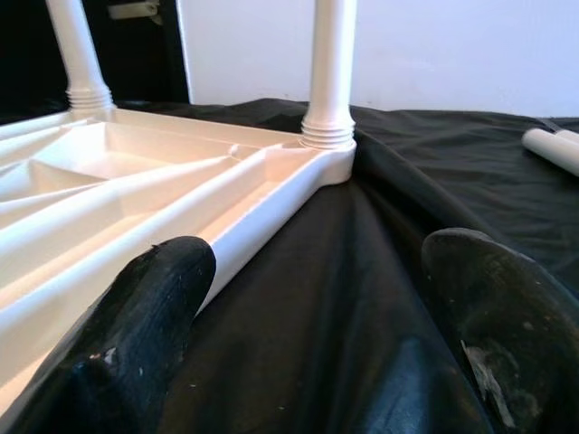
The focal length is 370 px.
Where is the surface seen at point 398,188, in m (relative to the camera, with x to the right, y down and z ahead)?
(0.084, -0.019, 0.277)

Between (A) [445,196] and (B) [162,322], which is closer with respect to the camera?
(B) [162,322]

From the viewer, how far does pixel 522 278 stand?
0.07m

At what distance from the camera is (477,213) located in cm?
27.4

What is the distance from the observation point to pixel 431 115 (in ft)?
1.73

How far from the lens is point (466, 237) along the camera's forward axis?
0.09 m

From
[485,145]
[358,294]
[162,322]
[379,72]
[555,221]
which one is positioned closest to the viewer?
[162,322]

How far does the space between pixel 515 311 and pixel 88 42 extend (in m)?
0.51

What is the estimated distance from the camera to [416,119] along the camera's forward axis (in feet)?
1.65

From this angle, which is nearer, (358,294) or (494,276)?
(494,276)

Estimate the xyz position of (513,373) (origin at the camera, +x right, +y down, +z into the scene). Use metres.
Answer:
(0.043, 0.031, 0.068)

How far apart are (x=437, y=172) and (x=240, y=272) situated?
22.9 centimetres

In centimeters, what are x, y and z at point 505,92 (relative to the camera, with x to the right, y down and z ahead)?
(34.3, -19.3, 56.6)

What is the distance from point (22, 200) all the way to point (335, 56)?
0.822 ft

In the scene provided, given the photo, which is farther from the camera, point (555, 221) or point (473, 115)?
point (473, 115)

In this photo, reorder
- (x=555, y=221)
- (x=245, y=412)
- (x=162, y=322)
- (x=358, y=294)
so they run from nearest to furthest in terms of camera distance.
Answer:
1. (x=162, y=322)
2. (x=245, y=412)
3. (x=358, y=294)
4. (x=555, y=221)

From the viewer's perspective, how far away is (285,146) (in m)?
0.34

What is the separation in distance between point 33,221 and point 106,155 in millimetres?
221

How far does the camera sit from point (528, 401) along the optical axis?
0.211 feet

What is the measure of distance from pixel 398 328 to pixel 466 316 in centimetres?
8.6

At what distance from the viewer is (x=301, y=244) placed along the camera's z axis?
0.24 metres

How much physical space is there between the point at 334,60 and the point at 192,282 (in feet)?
0.87

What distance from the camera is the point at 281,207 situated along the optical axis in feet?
0.81
